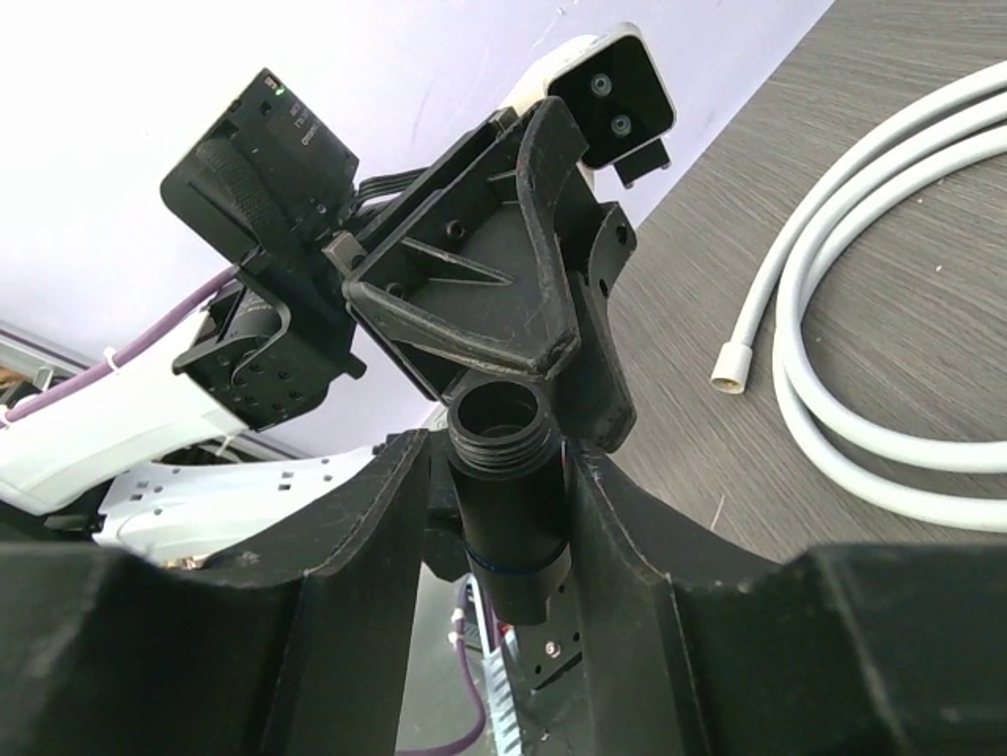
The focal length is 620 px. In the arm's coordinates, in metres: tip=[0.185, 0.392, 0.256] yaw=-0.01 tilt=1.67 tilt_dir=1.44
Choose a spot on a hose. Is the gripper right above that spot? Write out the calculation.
Hose: at (941, 134)
Going straight down, the gripper lands at: (934, 708)
Offset right in the picture ≈ 0.159 m
Offset up in the picture ≈ 0.270 m
Picture right, in the arm's axes = (cos(yaw), sin(yaw)) = (cos(-0.01), sin(-0.01)) = (1.000, -0.010)
Picture up, in the arm's axes = (-sin(yaw), cos(yaw)) = (0.010, 1.000)
Move = offset right * picture right + offset up * picture up = 0.159 * (1.000, -0.010) + 0.270 * (0.010, 1.000) = (0.162, 0.268) m
Target = tip + move = (0.185, 0.392) + (0.162, 0.268) = (0.347, 0.660) m
Distance to move = sqrt(0.162^2 + 0.268^2) = 0.313 m
Lined up (within 0.02 m)? 0.313 >= 0.02, so no
